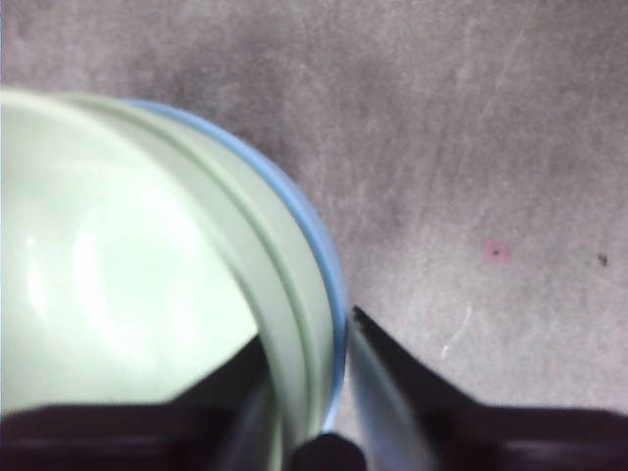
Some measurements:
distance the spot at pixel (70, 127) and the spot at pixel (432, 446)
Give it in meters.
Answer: 0.125 m
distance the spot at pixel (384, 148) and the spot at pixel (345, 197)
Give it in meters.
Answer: 0.025 m
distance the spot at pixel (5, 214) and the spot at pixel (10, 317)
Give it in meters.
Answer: 0.036 m
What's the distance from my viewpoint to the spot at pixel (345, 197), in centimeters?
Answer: 18.2 cm
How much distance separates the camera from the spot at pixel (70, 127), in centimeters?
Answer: 12.9 cm
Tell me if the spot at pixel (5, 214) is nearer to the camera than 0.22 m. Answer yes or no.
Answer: yes
